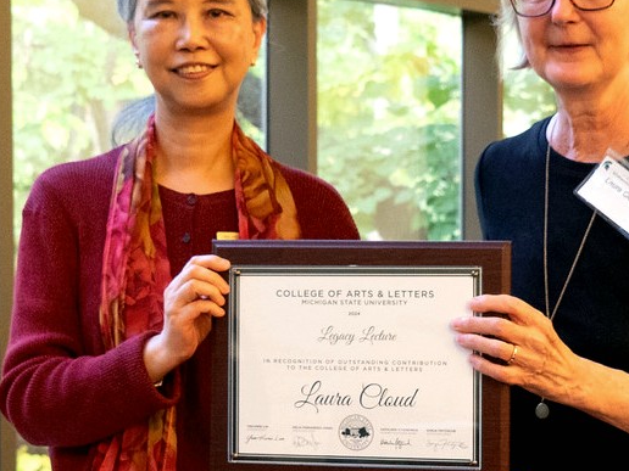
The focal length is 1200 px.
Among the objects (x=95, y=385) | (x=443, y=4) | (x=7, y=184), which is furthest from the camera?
(x=443, y=4)

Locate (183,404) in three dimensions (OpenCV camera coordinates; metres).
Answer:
(-0.17, 0.22, 1.57)

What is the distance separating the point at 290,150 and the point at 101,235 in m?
1.45

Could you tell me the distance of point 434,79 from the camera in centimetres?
381

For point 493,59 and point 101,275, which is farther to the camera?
point 493,59

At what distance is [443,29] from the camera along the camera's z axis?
3.82 meters

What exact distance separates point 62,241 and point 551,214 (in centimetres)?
68

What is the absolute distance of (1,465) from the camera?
7.14 ft

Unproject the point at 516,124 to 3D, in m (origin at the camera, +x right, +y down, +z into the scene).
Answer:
(0.72, -0.39, 4.24)

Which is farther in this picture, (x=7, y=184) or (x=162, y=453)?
(x=7, y=184)

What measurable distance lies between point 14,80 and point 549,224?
1.20 meters

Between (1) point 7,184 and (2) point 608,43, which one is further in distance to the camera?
(1) point 7,184

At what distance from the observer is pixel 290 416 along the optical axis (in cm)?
151

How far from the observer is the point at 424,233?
3822 mm

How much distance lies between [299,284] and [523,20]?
0.51 meters

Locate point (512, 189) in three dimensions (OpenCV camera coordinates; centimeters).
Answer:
(30, -7, 179)

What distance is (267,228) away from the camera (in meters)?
1.61

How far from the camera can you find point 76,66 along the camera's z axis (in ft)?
8.35

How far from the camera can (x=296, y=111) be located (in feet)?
9.71

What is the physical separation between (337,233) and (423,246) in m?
0.23

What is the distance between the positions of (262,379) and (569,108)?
0.59 m

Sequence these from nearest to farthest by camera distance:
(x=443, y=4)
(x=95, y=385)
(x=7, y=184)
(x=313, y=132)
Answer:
1. (x=95, y=385)
2. (x=7, y=184)
3. (x=313, y=132)
4. (x=443, y=4)

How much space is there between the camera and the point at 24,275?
1.54 m
